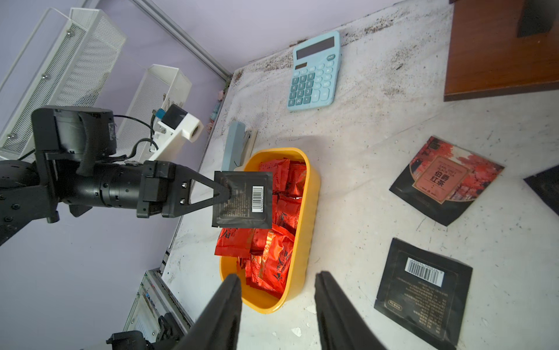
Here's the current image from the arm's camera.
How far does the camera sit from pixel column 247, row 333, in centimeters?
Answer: 36.5
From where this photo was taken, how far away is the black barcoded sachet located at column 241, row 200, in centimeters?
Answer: 28.7
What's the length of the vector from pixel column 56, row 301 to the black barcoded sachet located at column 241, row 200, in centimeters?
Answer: 65.5
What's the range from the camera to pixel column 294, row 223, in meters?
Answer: 0.316
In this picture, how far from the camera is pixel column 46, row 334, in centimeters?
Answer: 51.8
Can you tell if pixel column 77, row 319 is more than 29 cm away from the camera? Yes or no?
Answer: Yes.
